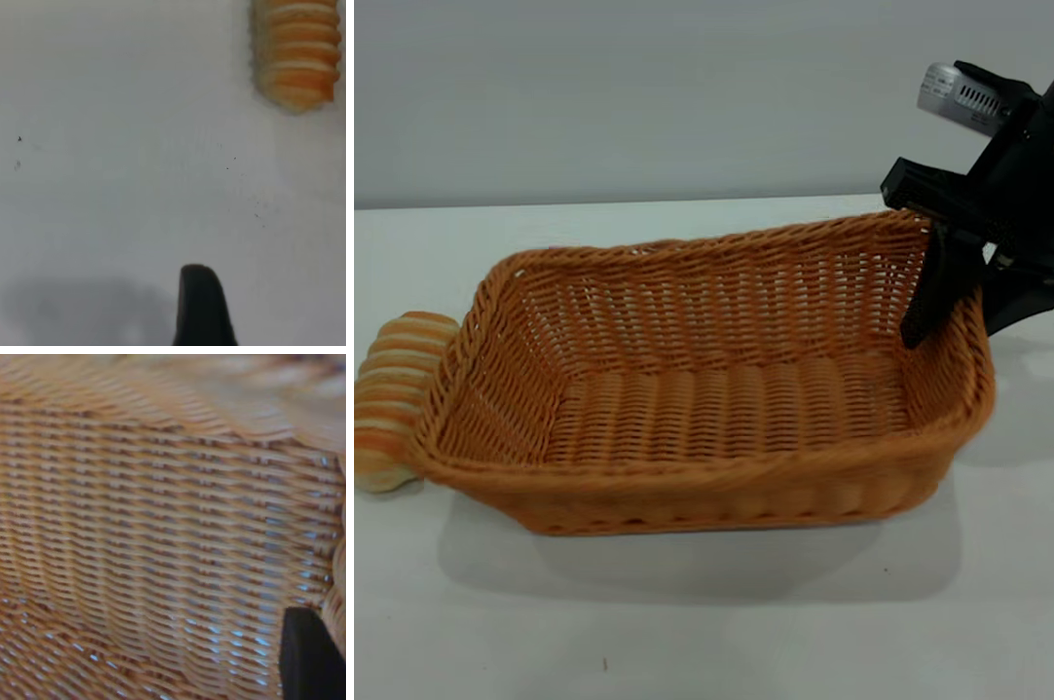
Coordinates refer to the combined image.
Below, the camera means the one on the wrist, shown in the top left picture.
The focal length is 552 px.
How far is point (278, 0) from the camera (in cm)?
42.7
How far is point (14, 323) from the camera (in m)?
0.41
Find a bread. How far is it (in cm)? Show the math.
Pixel: (295, 32)
Endpoints: (251, 33), (340, 33)
Size in the image = 340 - 251 = 89 px
Real size: about 6.8 cm
Distance = focal length * real size / size in the image = 552 * 6.8 / 89 = 42.2 cm
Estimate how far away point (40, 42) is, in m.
0.46
